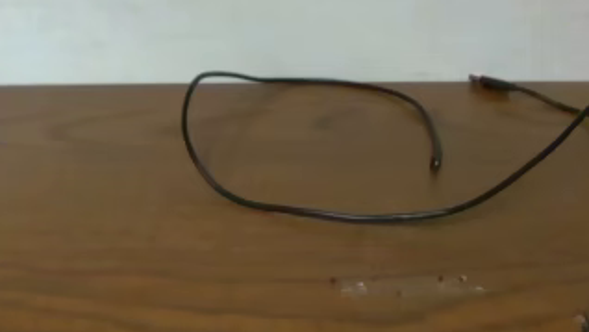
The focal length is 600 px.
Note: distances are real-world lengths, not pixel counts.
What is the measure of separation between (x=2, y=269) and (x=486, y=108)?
418 millimetres

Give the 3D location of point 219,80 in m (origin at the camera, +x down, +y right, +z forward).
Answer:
(-0.087, -0.077, 0.615)

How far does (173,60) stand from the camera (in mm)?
603

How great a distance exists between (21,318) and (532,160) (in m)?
0.378

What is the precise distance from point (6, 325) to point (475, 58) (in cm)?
46.9

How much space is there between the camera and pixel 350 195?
1.432 ft

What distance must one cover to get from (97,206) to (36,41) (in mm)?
256

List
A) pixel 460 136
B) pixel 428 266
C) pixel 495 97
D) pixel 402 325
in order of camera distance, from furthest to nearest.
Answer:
pixel 495 97, pixel 460 136, pixel 428 266, pixel 402 325

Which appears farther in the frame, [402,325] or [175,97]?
[175,97]

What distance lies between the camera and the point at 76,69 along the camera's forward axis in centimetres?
61.1

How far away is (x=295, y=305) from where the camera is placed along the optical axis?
0.343m

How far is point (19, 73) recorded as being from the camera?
616mm

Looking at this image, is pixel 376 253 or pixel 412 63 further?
pixel 412 63

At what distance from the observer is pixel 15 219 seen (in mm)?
420

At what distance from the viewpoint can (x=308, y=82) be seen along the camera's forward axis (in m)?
0.607

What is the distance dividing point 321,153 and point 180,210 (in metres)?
0.129

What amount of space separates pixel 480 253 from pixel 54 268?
26.9 cm

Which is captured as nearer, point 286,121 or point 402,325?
point 402,325

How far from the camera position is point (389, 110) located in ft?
1.815

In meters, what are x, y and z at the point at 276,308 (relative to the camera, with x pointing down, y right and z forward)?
(0.081, -0.010, 0.342)

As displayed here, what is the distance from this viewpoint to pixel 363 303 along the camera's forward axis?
0.343 meters

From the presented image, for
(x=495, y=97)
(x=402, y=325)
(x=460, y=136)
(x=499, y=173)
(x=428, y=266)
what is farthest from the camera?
(x=495, y=97)

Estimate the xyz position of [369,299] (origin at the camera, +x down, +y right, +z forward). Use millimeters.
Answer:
(77, 43, 346)
